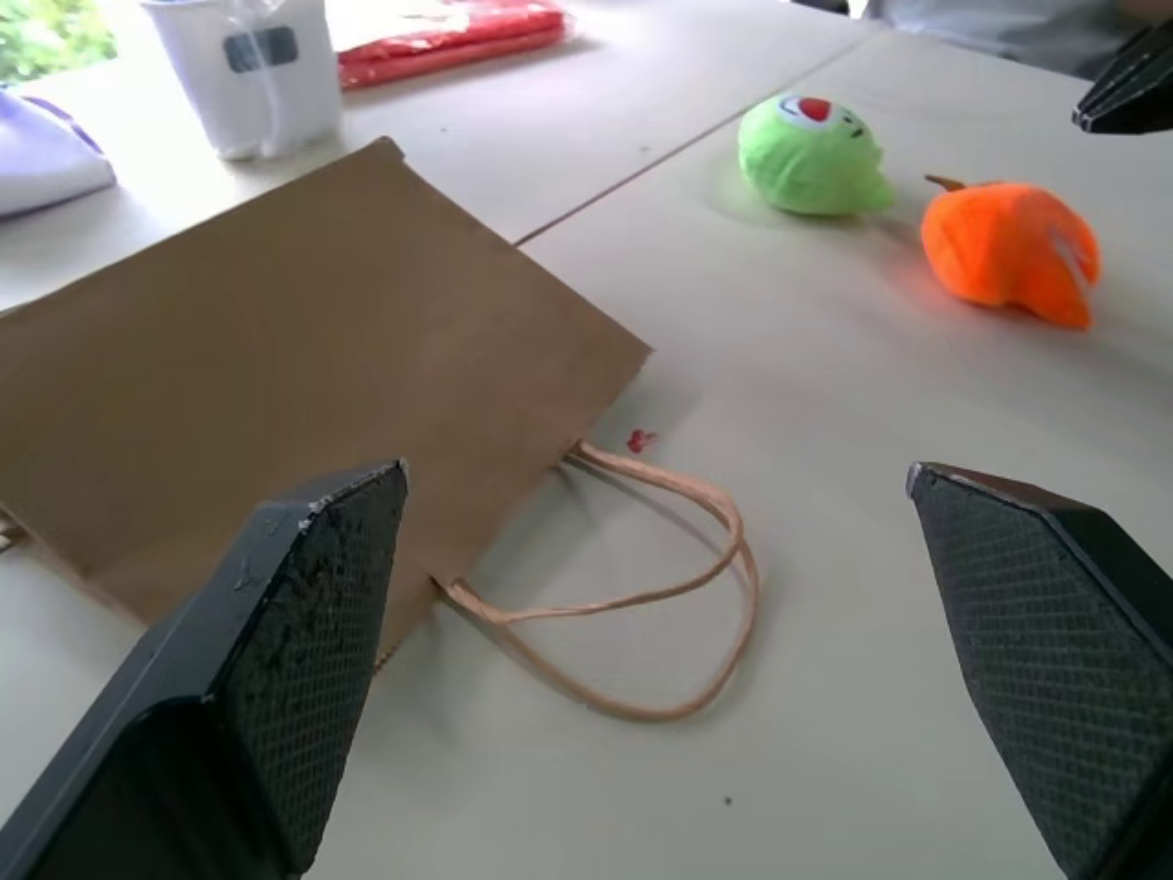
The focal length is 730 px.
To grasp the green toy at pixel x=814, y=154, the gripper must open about 8 cm.
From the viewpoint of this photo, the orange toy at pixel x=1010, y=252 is 34 cm away.
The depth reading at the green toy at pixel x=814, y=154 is 38 cm.
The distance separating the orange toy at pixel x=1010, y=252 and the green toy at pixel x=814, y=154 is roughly 11 cm.
